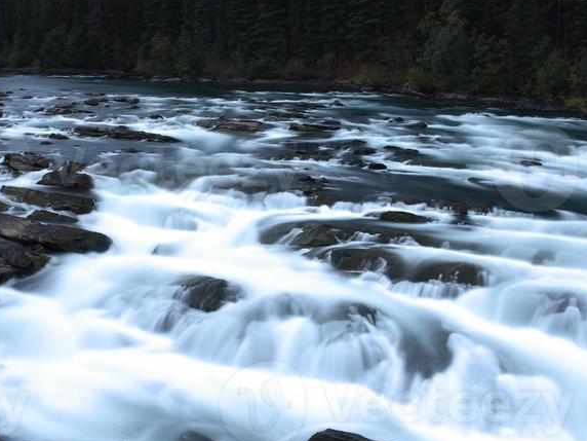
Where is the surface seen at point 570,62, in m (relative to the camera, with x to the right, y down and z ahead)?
(14.63, -8.36, 36.26)

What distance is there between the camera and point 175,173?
17.2 m

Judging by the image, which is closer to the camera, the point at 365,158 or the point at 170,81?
the point at 365,158

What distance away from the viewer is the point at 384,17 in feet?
174

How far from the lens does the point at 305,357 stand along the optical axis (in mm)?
9062

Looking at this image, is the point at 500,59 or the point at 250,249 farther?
the point at 500,59

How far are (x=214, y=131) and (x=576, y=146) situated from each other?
41.0 ft

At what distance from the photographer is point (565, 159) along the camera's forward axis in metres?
20.8

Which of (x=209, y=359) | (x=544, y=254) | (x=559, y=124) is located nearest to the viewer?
(x=209, y=359)

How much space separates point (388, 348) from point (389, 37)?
47.1 metres

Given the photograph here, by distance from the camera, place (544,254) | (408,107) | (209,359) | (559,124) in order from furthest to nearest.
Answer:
(408,107), (559,124), (544,254), (209,359)

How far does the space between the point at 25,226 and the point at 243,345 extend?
568 centimetres

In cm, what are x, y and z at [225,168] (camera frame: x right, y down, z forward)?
(-172, -137, 1824)

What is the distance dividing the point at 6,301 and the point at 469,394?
270 inches

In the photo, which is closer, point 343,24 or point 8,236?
point 8,236

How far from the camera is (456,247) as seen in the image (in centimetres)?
1170

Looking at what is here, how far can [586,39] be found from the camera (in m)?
35.3

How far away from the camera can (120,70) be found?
2842 inches

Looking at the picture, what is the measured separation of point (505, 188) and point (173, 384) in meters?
10.6

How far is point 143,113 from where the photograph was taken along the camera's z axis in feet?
102

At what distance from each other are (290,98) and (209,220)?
26773 mm

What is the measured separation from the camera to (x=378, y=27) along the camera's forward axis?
5360cm

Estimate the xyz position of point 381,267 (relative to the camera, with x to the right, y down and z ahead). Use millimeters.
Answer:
(1366, 712, 10769)
